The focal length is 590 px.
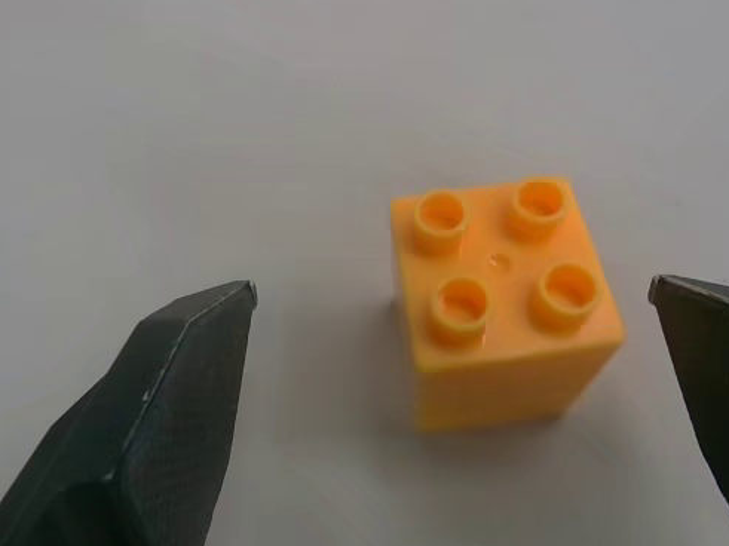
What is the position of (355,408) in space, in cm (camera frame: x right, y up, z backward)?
(-0.1, -2.4, -10.5)

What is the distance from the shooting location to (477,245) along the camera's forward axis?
9.2cm

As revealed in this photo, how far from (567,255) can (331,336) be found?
4.5 cm

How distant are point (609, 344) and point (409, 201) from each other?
0.124ft

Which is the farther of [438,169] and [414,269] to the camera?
[438,169]

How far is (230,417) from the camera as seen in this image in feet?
0.29

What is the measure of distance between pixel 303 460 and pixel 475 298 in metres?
0.04

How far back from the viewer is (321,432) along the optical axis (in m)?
0.10

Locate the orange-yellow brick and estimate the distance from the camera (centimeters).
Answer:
[501, 298], 8.7 centimeters

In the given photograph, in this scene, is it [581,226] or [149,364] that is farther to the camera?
[581,226]

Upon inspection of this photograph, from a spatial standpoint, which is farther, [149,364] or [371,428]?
[371,428]

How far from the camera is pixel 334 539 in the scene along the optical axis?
9.5 cm

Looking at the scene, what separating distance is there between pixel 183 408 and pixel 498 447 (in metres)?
0.06

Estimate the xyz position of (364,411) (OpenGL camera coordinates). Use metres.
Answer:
(0.000, -0.025, -0.105)

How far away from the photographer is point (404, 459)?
0.10m

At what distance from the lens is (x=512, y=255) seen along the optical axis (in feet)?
0.30

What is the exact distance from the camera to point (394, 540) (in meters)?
0.10

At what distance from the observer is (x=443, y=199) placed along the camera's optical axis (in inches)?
3.65
